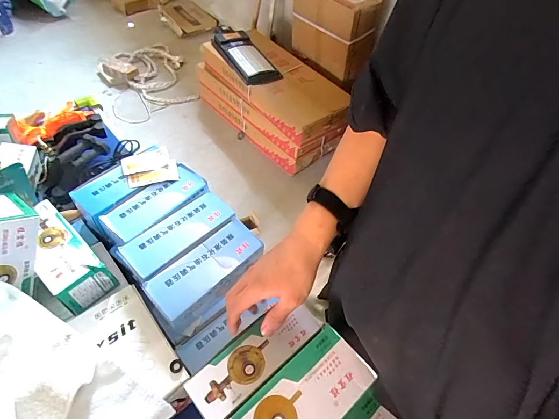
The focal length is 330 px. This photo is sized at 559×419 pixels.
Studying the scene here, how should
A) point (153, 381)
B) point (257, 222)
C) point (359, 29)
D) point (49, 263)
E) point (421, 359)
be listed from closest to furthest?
1. point (421, 359)
2. point (153, 381)
3. point (49, 263)
4. point (257, 222)
5. point (359, 29)

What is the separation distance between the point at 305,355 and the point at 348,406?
0.207 feet

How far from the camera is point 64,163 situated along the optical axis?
733 mm

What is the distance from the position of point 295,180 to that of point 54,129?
51.21 inches

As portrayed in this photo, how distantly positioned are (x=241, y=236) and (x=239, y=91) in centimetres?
146.2

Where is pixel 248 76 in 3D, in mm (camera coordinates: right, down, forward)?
(-165, -708, 1757)

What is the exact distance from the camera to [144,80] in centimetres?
224.3

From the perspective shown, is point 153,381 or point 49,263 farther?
point 49,263

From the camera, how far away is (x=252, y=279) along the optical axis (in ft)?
1.322

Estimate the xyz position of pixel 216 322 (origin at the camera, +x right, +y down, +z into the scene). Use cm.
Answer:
(-10.0, 18.0, 52.6)

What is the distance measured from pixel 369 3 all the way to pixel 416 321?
1.931m

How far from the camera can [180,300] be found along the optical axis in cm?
47.3

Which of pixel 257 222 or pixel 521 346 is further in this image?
pixel 257 222

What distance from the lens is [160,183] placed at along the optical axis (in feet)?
1.978

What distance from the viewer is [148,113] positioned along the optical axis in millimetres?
2116

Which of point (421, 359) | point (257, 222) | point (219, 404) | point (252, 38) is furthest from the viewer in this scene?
point (252, 38)

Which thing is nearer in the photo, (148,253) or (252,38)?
(148,253)

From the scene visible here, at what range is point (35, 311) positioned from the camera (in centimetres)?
40.8

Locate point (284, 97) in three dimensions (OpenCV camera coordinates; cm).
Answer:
(2.6, -57.2, 168.3)

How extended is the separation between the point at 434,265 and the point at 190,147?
198.0 centimetres

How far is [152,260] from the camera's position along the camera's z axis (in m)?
0.503

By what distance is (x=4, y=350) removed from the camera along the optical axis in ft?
0.982

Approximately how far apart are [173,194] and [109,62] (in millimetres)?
1995
